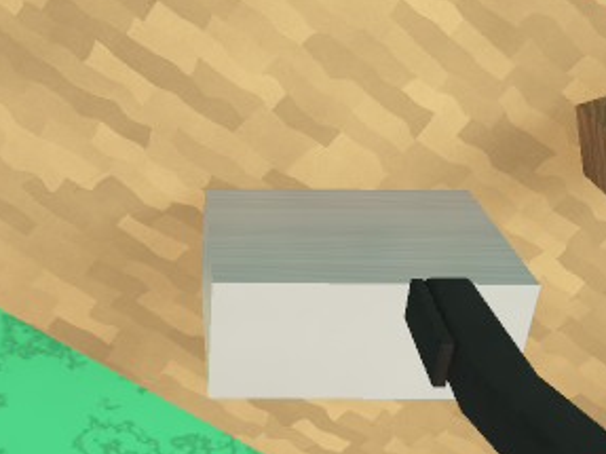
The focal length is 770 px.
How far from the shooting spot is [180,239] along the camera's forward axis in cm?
30.0

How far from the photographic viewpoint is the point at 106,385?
0.33m

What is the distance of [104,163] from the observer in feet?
0.92

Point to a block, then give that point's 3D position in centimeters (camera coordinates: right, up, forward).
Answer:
(341,288), at (1.0, -1.9, 24.3)

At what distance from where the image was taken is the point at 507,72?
0.29 m
